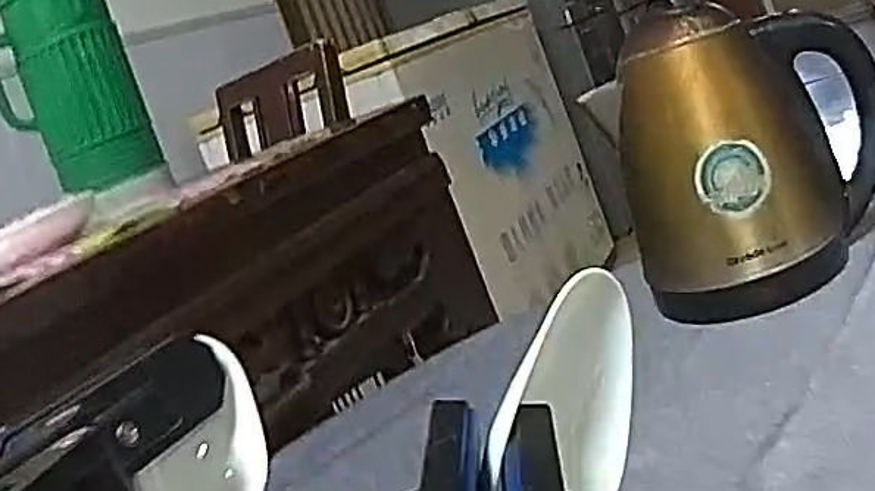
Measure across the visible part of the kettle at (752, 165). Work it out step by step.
Actual size ≈ 20.6 cm
Edge pixels: (752, 22), (752, 313)
Apparent size = 313 - 22 = 291 px
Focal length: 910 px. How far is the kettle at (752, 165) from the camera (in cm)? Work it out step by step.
Distance from the camera = focal length × actual size / apparent size = 910 × 20.6 / 291 = 64.4 cm
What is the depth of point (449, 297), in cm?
103.0
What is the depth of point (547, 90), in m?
2.717
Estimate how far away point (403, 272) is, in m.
0.959
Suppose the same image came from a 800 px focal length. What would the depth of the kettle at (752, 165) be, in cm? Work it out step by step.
Distance from the camera = focal length × actual size / apparent size = 800 × 20.6 / 291 = 56.6 cm
